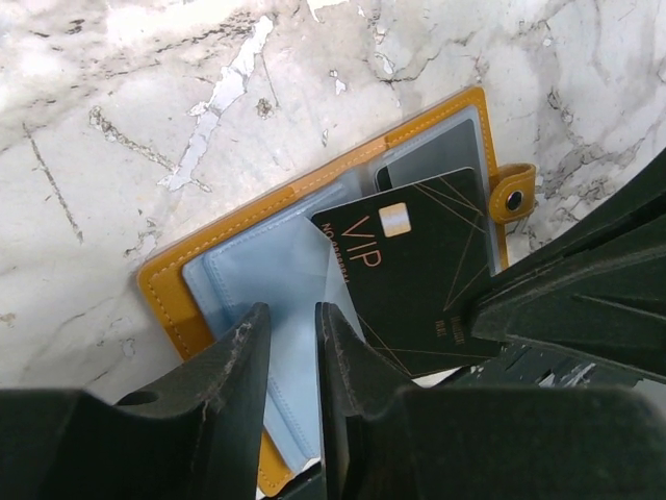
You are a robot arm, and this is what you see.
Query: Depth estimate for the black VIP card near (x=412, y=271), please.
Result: 6.3in
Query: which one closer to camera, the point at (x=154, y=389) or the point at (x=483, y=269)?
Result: The point at (x=154, y=389)
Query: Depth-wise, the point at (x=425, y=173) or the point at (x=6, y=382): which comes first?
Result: The point at (x=6, y=382)
